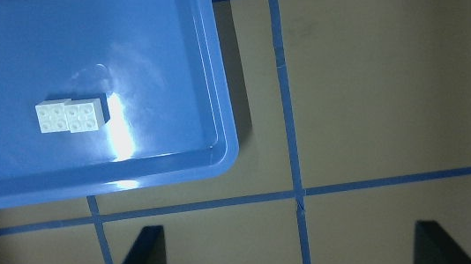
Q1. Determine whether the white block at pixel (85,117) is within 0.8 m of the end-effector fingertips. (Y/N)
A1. Y

